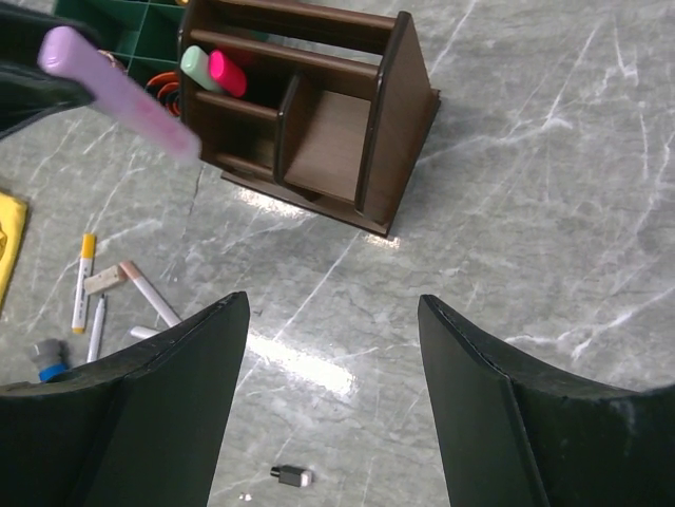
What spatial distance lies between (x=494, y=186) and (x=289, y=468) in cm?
33.5

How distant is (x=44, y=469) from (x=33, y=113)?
20.9 cm

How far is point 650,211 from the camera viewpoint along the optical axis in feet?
1.101

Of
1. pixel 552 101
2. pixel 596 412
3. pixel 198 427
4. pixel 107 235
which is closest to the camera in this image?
pixel 596 412

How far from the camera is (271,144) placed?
0.432 meters

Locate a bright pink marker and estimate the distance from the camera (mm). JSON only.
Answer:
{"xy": [227, 72], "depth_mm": 337}

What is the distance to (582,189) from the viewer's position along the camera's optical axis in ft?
1.158

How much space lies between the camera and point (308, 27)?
0.318 meters

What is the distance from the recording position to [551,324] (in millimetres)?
351

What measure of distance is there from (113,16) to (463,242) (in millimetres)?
500

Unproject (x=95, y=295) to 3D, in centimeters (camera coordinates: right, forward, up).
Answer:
(-31.2, 51.4, -5.5)

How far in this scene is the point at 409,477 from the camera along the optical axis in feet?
1.229

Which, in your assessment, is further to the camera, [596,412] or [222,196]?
[222,196]

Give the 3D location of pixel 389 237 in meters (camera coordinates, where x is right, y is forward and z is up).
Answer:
(0.043, 0.402, 0.014)

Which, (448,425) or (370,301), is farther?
(370,301)

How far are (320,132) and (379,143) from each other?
6.0 cm

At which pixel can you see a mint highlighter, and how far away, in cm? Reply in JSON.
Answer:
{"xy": [195, 66], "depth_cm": 33.2}

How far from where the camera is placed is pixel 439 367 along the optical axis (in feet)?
0.379

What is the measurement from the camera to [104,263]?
51.4 cm
